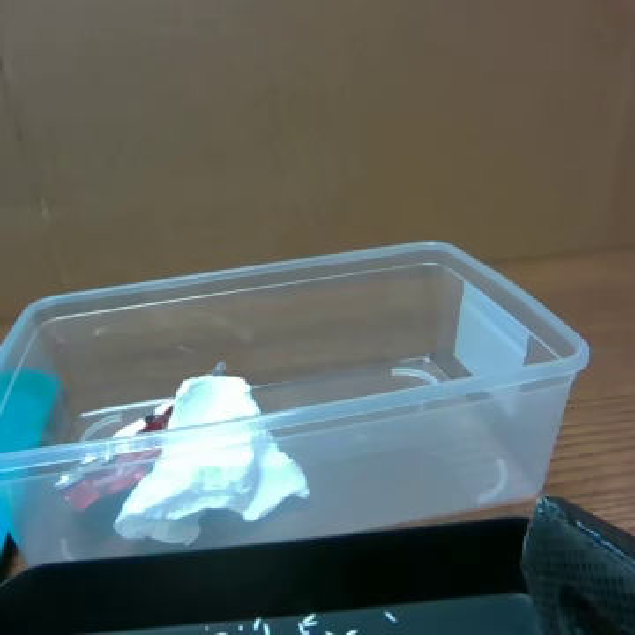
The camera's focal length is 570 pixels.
What's the remaining forward stroke to the white tissue at (x=228, y=470) in centimeters? Tell me briefly. Answer: Around 15.5 cm to go.
How far is the white tissue at (x=228, y=470) laterally from where the fingertips are in centimeters? Tell me briefly. Answer: About 1.1 cm to the left.
